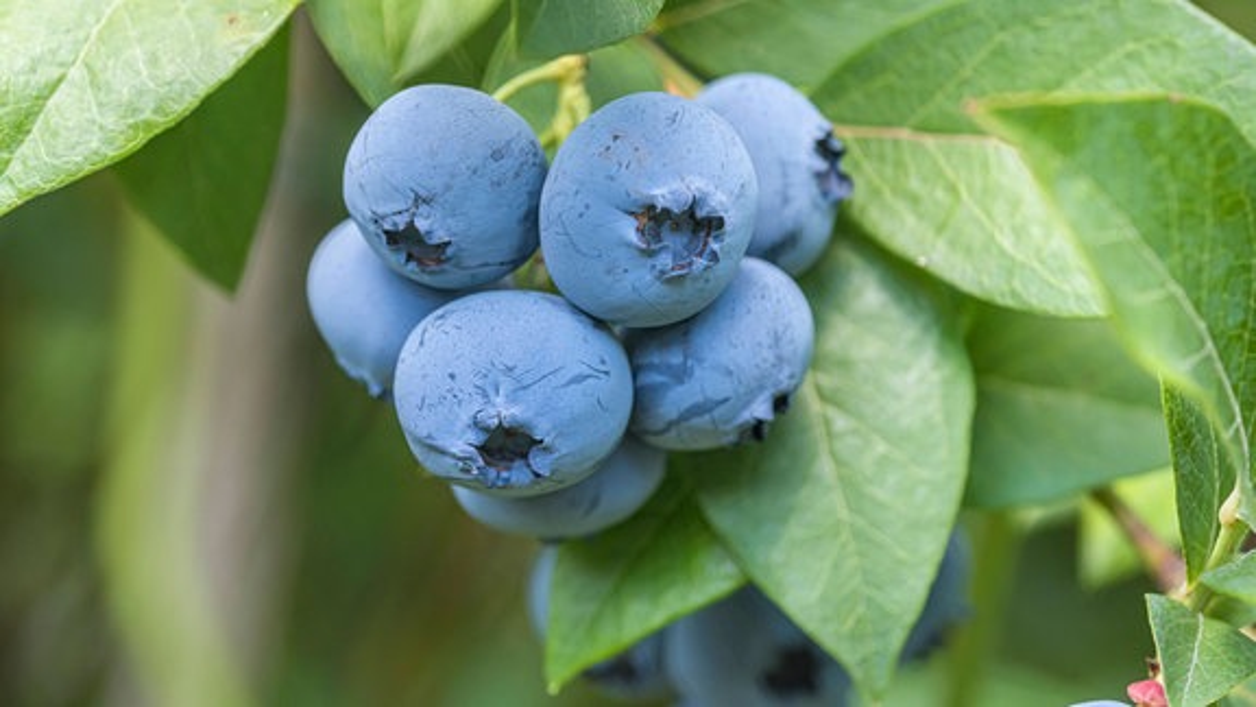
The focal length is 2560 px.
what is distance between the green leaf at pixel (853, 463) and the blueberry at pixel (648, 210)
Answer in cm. 3.3 centimetres
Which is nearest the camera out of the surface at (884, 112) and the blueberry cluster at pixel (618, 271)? the blueberry cluster at pixel (618, 271)
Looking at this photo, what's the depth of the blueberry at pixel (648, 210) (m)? 0.175 metres
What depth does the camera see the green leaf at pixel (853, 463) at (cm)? 19.8 centimetres
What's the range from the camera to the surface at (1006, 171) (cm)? 20.0 centimetres
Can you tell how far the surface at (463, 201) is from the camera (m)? 0.178 metres
